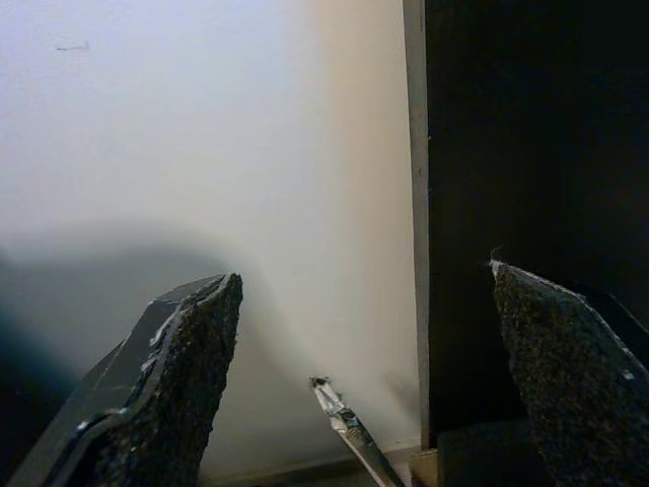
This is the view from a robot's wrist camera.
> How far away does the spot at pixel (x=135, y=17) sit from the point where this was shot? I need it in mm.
292 millimeters.
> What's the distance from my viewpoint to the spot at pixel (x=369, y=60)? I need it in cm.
32.1 centimeters.
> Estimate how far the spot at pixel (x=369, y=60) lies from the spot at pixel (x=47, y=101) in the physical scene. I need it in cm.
25.6 centimeters.
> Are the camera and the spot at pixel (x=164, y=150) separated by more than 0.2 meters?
Yes.
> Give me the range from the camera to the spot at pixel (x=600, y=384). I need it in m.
0.068 meters.
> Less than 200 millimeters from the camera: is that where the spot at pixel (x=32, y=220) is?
No.
